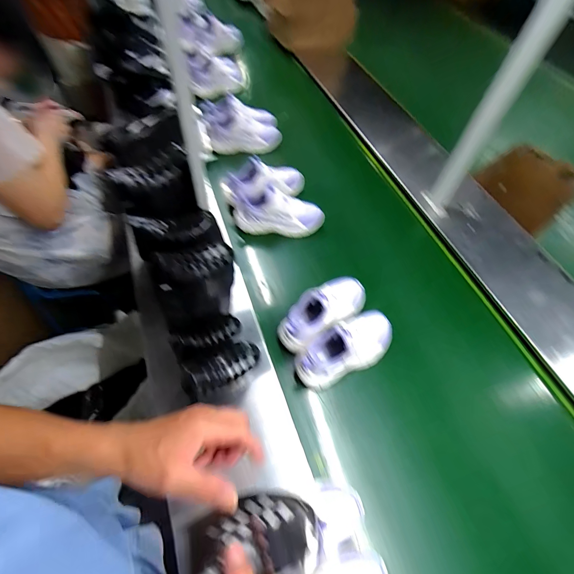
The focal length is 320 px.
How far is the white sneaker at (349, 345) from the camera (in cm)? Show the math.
Edge pixels: (295, 373), (392, 326)
Actual size parallel to the image plane ≈ 21.9 cm
Size in the image = √((392 - 295)² + (373 - 326)²) = 108 px
Distance = focal length · actual size / size in the image = 320 · 21.9 / 108 = 64.9 cm
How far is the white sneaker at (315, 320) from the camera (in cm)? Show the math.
Edge pixels: (278, 338), (360, 283)
Actual size parallel to the image plane ≈ 21.4 cm
Size in the image = √((360 - 278)² + (338 - 283)²) = 99 px
Distance = focal length · actual size / size in the image = 320 · 21.4 / 99 = 69.2 cm
